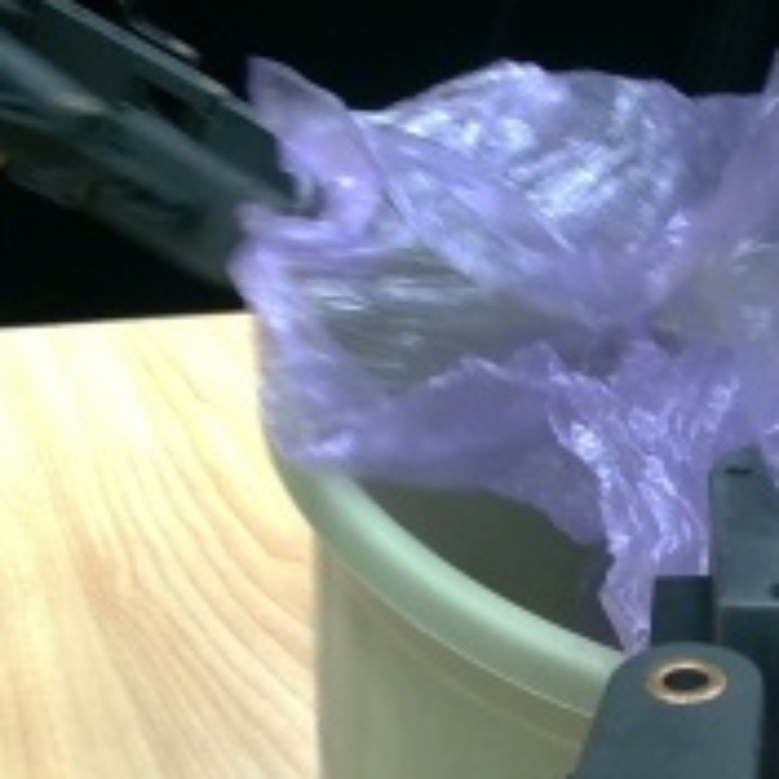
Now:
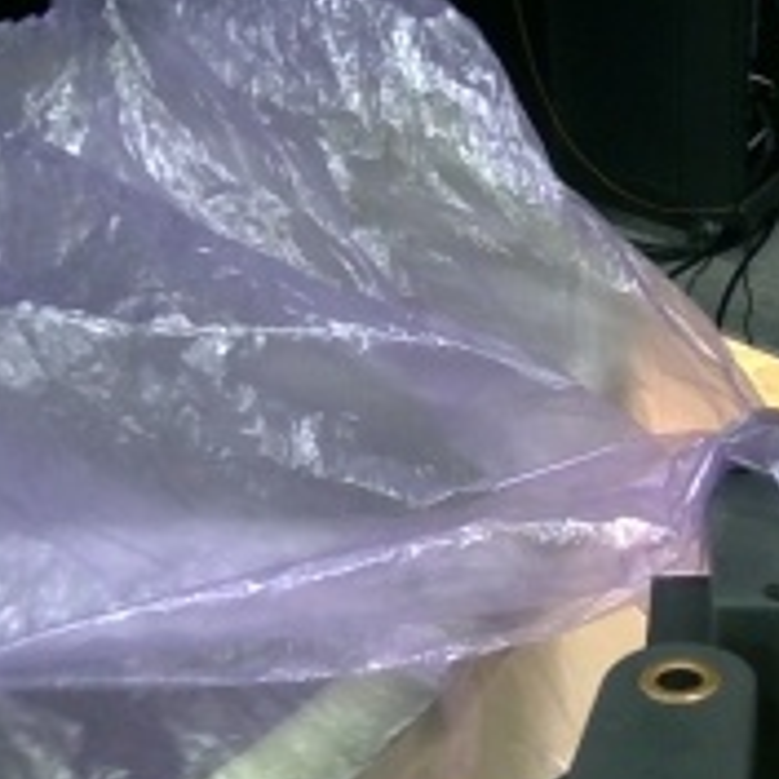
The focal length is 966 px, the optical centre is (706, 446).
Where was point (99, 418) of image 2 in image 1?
hidden
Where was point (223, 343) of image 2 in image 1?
out of view
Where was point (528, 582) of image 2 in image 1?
out of view
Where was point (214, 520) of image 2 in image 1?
out of view
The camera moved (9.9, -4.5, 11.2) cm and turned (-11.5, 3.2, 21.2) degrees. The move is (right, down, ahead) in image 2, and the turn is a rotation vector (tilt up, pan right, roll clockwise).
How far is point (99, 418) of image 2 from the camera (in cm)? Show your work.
Same point in image 1: hidden, so can't triangulate
Estimated depth ~ 17.5 cm
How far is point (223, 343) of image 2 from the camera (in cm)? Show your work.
Same point in image 1: out of view, so can't triangulate
Estimated depth ~ 17.6 cm
